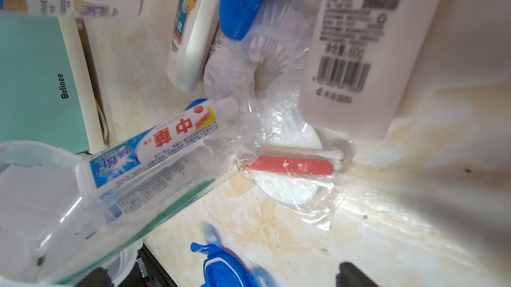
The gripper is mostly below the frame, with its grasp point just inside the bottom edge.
Q1. Is the gripper going to be short of the toothpaste tube even after moving 3 cm in the direction it points? (yes/no)
A1. yes

Q2. Could you tell me how far to the left or right the toothpaste tube is from the fingers?
A2. left: 3.8 cm

Q3. What's the image-vertical offset of the toothpaste tube from the gripper's line in the wrist camera?
A3. up: 3.3 cm

